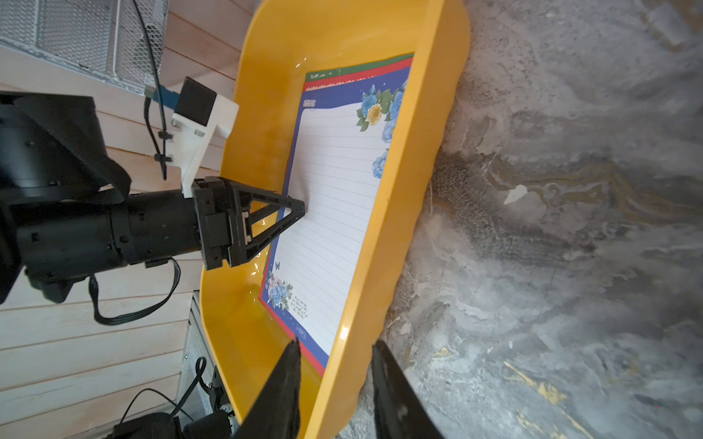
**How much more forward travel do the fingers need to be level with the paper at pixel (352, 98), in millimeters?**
Estimated 194 mm.

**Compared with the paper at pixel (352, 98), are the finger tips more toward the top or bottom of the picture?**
The finger tips are nearer the bottom of the picture than the paper at pixel (352, 98).

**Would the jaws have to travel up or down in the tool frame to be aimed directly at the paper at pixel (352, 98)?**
Move up.

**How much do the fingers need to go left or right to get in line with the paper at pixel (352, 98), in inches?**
Estimate: 0.5 in right.

